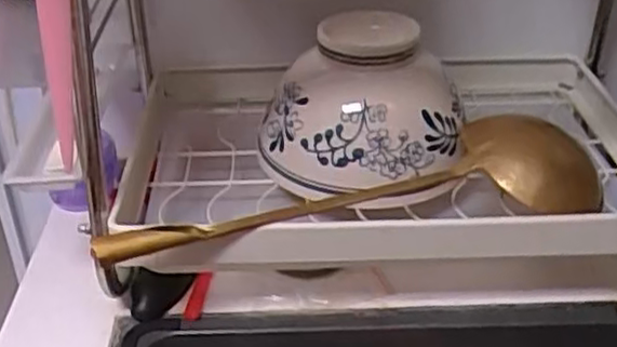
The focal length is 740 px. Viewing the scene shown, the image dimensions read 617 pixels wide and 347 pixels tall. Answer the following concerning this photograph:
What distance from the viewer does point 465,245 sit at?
476 millimetres

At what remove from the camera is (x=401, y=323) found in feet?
1.721

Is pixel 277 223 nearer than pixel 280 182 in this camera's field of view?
Yes

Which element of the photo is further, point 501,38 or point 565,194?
point 501,38

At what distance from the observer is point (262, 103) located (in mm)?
620

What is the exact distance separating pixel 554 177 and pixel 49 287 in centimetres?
45.7

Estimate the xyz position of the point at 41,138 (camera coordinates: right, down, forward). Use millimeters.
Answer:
(-175, -23, 474)

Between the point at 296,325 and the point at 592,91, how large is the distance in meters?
0.320

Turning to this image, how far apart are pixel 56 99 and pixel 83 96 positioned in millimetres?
16

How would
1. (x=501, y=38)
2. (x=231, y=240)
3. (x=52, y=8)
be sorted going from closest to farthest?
(x=52, y=8)
(x=231, y=240)
(x=501, y=38)

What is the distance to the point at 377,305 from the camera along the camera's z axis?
0.540 metres

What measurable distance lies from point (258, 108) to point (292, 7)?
0.305ft

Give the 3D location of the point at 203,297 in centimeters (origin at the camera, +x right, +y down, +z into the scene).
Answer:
(-7.6, 9.0, 52.6)

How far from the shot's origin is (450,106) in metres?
0.535

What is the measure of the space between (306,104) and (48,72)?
17.7 centimetres

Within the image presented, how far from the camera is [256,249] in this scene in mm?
472

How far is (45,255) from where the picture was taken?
646mm

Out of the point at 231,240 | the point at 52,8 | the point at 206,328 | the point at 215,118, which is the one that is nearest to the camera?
the point at 52,8

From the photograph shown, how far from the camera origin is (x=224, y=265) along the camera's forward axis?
49.0cm

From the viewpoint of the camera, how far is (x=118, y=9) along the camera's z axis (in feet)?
1.880

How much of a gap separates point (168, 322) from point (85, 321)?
24.2 centimetres

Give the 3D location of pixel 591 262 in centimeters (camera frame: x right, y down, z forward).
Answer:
(20.5, 6.5, 54.6)
